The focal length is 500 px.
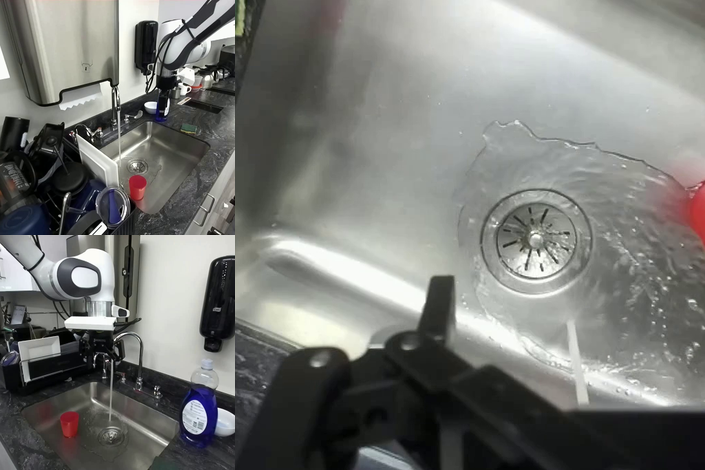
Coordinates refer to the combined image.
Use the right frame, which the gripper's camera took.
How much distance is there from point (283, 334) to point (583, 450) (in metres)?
0.393

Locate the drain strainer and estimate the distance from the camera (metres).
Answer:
(536, 240), 0.511 metres

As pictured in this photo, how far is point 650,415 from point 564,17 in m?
0.414

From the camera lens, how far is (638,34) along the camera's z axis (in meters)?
0.435

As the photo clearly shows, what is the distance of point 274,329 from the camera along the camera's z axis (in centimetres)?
42.4

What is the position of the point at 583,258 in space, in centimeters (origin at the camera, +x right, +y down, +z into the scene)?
(11.7, 2.5, 51.2)

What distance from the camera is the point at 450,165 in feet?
1.616

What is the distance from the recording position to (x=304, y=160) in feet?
1.624

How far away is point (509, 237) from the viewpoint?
0.512 metres

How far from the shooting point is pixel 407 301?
52.1cm

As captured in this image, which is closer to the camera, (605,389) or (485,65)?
(485,65)

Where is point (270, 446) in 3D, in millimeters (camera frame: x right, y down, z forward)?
(-33, 35, 86)

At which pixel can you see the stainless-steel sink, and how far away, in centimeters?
[393,107], 48.0 centimeters

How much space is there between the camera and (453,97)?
1.545ft

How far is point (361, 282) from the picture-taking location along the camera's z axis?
20.22 inches

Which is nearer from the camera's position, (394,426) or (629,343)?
(394,426)

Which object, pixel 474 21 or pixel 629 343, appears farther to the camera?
pixel 629 343

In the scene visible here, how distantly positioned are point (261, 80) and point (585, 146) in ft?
0.916
